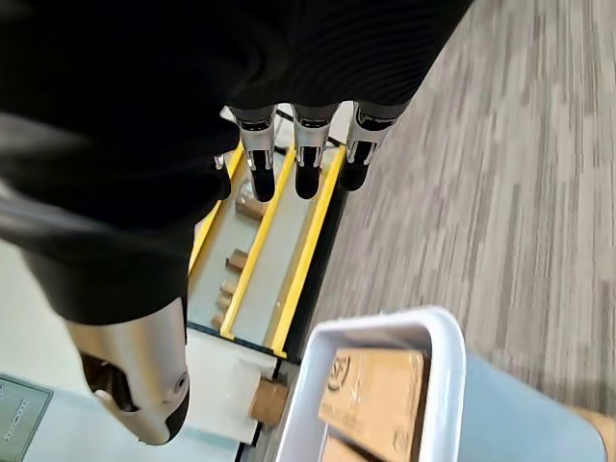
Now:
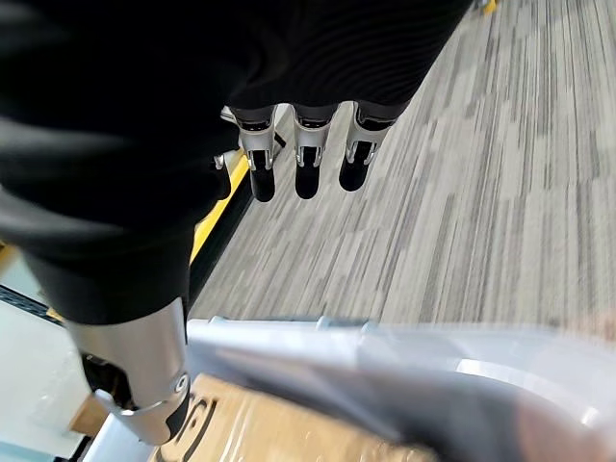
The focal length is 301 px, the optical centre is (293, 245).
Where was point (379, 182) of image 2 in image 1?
[453, 179]
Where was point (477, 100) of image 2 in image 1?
[530, 85]
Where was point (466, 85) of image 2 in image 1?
[517, 66]
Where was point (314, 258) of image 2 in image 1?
[407, 258]
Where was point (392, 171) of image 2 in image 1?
[461, 167]
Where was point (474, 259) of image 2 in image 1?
[543, 243]
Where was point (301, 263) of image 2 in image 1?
[397, 264]
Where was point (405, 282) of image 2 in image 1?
[488, 271]
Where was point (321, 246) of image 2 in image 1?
[411, 247]
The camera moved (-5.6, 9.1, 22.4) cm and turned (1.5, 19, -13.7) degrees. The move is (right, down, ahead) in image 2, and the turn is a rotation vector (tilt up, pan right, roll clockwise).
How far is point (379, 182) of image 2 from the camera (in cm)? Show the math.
In image 1: (453, 179)
Lens distortion: small
Corrected for the turn = (453, 179) rotated by (-1.5, -19, 13.7) degrees = (350, 218)
Disparity in y = 218 - 182 = 36 px
Pixels from centre = 218 - 245 = -27 px
Depth = (focal length × move down - pixels from centre × move ahead) / disparity = (301 × 9.1 - (-27) × 22.4) / 36 = (2739.1 - (-604.8)) / 36 = 3343.9 / 36 = 92.9 cm
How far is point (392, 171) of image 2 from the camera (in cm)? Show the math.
In image 1: (461, 167)
Lens distortion: small
Corrected for the turn = (461, 167) rotated by (-1.5, -19, 13.7) degrees = (358, 210)
Disparity in y = 210 - 171 = 39 px
Pixels from centre = 210 - 245 = -35 px
Depth = (focal length × move down - pixels from centre × move ahead) / disparity = (301 × 9.1 - (-35) × 22.4) / 39 = (2739.1 - (-784)) / 39 = 3523.1 / 39 = 90.3 cm
